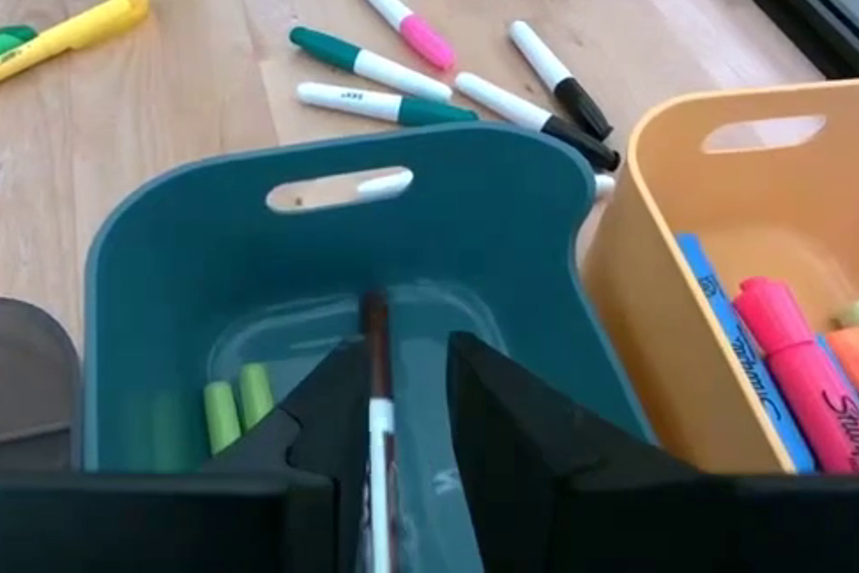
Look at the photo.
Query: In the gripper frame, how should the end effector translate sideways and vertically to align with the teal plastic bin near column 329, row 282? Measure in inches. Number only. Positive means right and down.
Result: [-0.7, 1.1]
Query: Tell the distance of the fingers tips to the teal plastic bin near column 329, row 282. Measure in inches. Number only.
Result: 4.4
